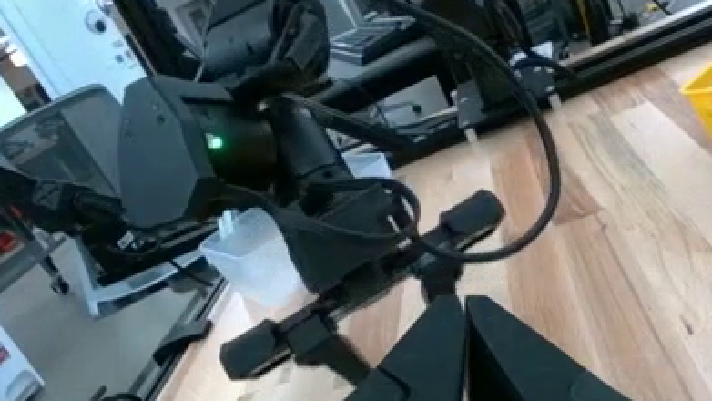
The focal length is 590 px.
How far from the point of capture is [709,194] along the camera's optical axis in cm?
39.4

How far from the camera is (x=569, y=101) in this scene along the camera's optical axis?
2.236ft

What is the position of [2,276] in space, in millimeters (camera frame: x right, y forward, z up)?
(-2158, 3785, -468)

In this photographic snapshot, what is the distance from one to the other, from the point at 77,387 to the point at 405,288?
8.536ft

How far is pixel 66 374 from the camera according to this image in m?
2.82

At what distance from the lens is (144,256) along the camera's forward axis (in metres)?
0.87

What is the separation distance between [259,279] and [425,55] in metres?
0.69

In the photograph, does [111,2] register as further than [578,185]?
Yes

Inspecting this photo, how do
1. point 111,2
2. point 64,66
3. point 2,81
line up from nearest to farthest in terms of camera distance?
point 111,2 → point 64,66 → point 2,81

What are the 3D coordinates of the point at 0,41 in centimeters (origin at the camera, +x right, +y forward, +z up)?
(-226.9, 400.8, 101.9)

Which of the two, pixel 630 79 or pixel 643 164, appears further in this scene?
pixel 630 79

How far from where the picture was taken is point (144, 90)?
0.30 m

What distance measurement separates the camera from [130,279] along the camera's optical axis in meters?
0.97

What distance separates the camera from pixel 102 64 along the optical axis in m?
3.77

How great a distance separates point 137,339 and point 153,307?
28.7 centimetres

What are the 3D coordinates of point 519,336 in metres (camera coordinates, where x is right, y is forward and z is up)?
(0.023, 0.081, -0.019)

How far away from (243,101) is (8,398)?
2.94 m

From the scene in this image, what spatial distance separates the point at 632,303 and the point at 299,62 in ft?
0.78

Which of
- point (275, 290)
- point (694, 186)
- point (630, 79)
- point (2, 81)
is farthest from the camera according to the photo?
point (2, 81)

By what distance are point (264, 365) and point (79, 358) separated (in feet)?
9.75

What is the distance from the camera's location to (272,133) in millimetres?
326

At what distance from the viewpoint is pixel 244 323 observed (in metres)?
0.56

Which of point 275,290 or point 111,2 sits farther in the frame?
point 111,2
